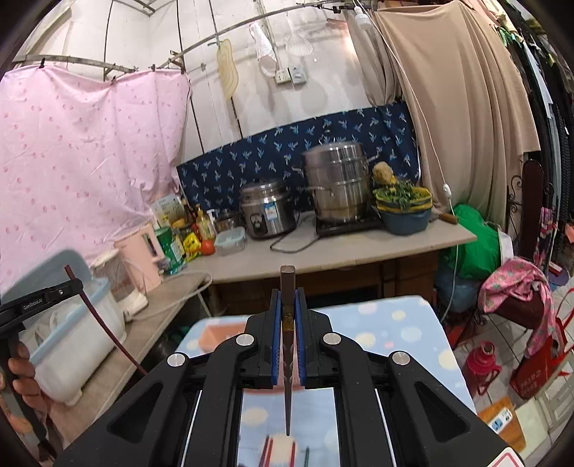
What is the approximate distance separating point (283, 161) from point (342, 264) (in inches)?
28.46

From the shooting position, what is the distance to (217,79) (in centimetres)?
110.3

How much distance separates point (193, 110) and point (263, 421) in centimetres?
160.7

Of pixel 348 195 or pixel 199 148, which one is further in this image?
pixel 199 148

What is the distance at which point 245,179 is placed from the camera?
4.131ft

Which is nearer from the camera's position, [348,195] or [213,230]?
[348,195]

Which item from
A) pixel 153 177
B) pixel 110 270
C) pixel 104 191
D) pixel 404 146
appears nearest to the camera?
pixel 110 270

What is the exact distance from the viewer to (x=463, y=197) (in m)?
0.984

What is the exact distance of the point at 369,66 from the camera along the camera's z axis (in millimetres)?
907

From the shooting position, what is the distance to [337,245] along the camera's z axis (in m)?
0.837

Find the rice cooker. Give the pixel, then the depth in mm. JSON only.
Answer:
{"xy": [267, 212], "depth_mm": 1004}

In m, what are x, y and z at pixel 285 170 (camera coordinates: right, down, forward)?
(-0.017, -0.396, 1.202)

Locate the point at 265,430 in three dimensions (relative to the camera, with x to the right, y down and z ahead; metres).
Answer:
(-0.040, 0.328, 0.281)

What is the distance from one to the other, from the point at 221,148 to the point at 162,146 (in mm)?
365

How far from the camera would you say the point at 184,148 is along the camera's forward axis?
51.31 inches

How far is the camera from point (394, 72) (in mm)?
835

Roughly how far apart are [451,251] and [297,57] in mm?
1355

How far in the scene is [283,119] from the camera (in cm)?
118.3
